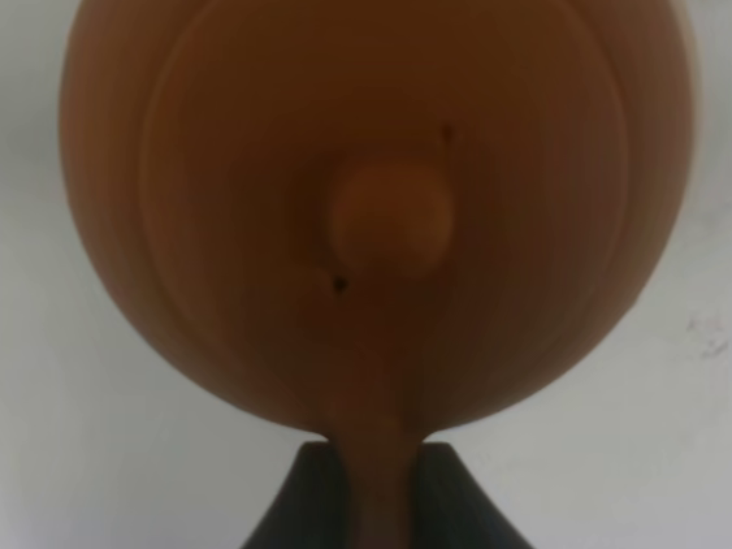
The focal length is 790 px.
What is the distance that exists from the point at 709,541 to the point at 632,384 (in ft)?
0.165

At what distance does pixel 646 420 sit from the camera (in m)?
0.194

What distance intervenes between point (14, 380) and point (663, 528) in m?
0.169

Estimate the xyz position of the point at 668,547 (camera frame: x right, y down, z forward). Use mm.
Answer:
(77, 70, 207)

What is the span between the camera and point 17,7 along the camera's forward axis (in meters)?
0.167

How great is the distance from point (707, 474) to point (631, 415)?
0.99 inches

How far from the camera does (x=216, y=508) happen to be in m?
0.212

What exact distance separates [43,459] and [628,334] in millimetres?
152

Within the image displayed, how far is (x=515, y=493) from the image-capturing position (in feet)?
0.670

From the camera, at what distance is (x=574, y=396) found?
7.59 inches

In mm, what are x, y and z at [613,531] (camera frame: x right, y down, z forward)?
(63, 66, 206)

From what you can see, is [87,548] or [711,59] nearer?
[711,59]

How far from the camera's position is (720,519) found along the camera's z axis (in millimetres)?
202

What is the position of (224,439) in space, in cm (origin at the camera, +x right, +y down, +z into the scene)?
(-3.7, 4.2, 20.4)

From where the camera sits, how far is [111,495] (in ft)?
0.700

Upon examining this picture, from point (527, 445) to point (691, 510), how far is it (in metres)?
0.044

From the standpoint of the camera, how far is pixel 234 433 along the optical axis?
20.4 centimetres

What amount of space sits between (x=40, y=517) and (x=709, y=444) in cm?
17.5

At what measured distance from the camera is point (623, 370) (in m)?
0.189
